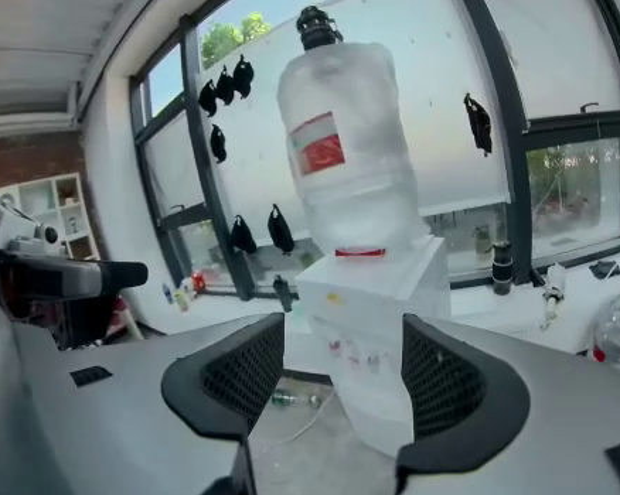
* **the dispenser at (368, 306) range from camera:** 38.5 cm
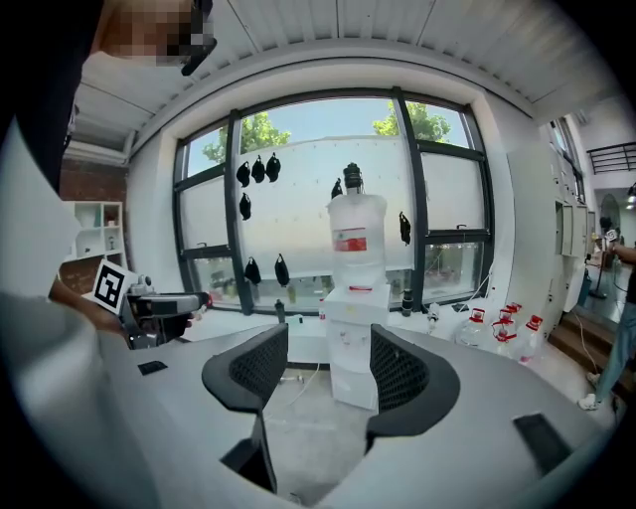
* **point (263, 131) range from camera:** 119.9 cm
